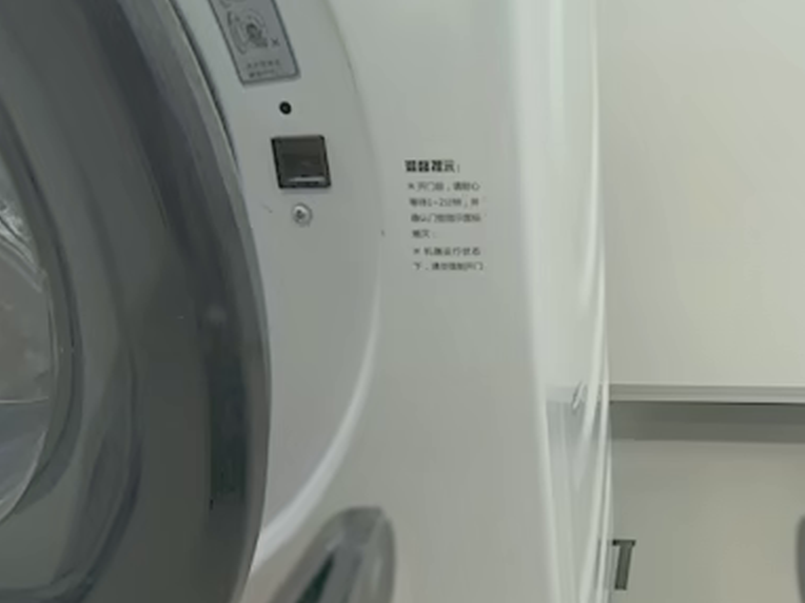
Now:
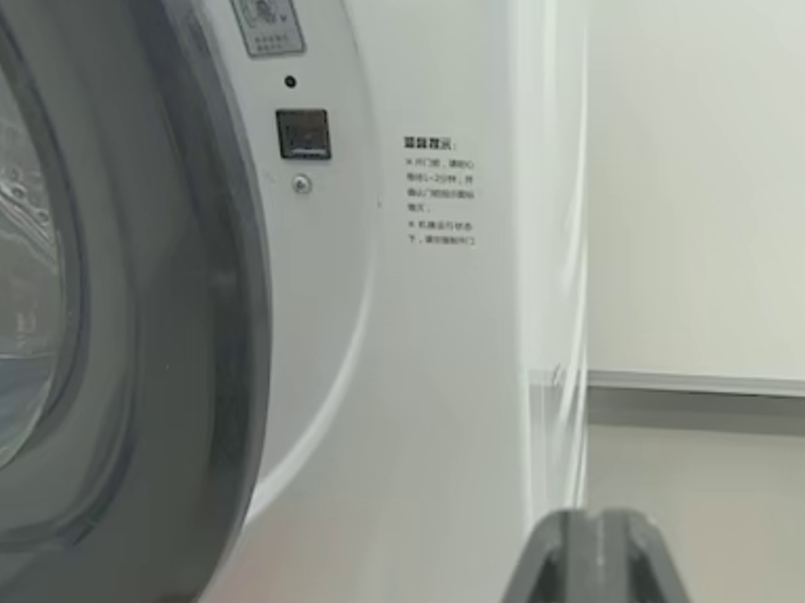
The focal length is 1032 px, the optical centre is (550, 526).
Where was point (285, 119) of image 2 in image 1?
[281, 146]
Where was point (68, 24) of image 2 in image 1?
[41, 58]
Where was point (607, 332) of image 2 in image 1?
[625, 346]
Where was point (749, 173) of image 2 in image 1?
[766, 178]
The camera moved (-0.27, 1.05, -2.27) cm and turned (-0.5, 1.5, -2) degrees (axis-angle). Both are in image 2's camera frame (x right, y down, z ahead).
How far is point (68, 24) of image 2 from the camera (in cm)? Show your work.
In image 1: (41, 58)
Lens distortion: small
Without the rotation = (41, 58) rotated by (0.5, -1.5, 2) degrees = (22, 23)
Disparity in x = 22 − 68 = -46 px
Pixels from centre = 22 − 550 = -528 px
Depth = (focal length × move right − pixels from centre × move ahead) ÷ disparity = (1032 × (-0.27) − (-528) × (-2.27)) ÷ (-46) = (-278.64 − 1198.56) ÷ (-46) = -1477.2 ÷ (-46) = 32.1 cm
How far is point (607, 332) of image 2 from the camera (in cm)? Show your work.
In image 1: (625, 346)
Lens distortion: small
Without the rotation = (625, 346) rotated by (0.5, -1.5, 2) degrees = (604, 339)
Disparity in y = 339 − 332 = 7 px, too small to triangulate
Depth by eye ≈ 113.4 cm
